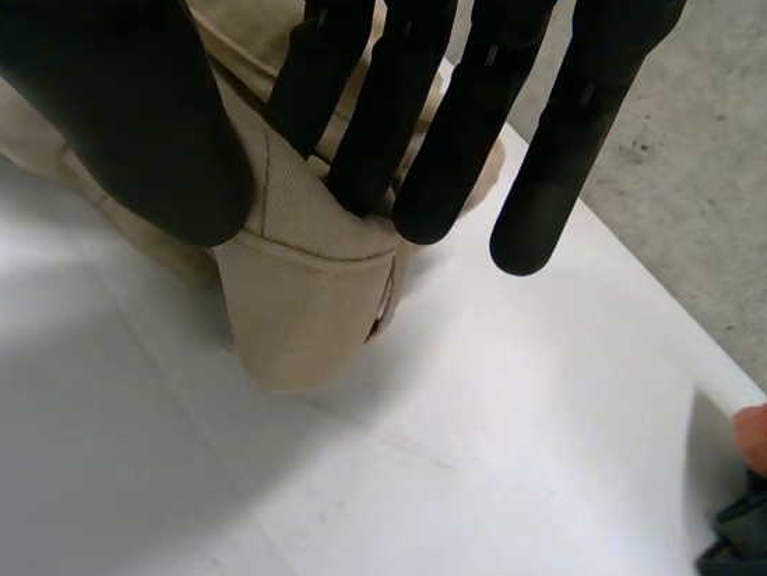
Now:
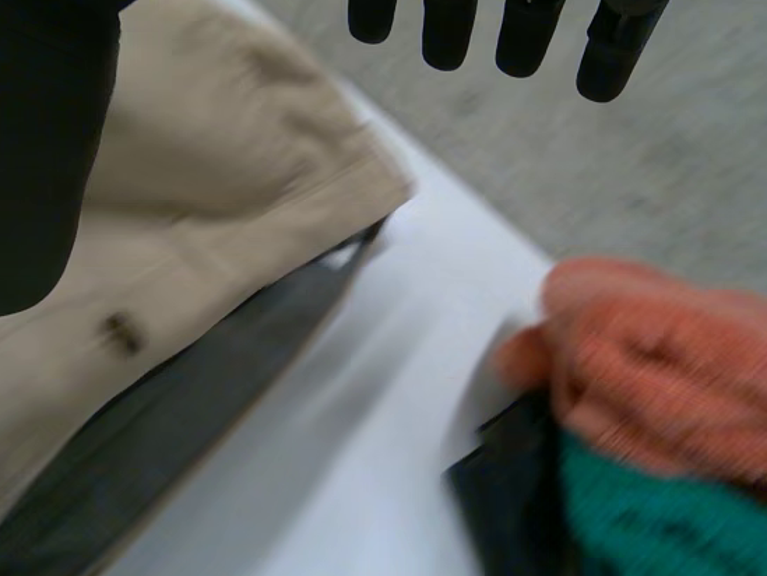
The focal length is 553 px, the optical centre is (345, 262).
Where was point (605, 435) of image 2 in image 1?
out of view
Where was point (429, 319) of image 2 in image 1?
[630, 373]
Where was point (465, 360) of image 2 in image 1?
[673, 427]
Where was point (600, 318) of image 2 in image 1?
out of view
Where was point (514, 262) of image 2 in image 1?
[680, 329]
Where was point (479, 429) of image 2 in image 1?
[714, 515]
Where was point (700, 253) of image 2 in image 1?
out of view
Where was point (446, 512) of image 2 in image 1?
out of view
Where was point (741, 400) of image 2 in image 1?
out of view
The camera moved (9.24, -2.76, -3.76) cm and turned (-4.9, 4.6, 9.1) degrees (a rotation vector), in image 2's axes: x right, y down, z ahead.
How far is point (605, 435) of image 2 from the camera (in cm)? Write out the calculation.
In image 1: out of view, so can't triangulate
Depth ≈ 21.4 cm
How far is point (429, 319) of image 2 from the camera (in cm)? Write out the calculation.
In image 1: (630, 373)
Lens distortion: small
Corrected for the turn = (630, 373) rotated by (4.9, -4.6, -9.1) degrees = (583, 281)
Parallax in x = 583 − 429 = 154 px
Pixels from centre = 583 − 345 = 238 px
Depth = (focal length × move right − pixels from centre × move ahead) / parallax = (553 × 9.24 − 238 × (-3.76)) / 154 = (5109.72 − (-894.88)) / 154 = 6004.6 / 154 = 39.0 cm
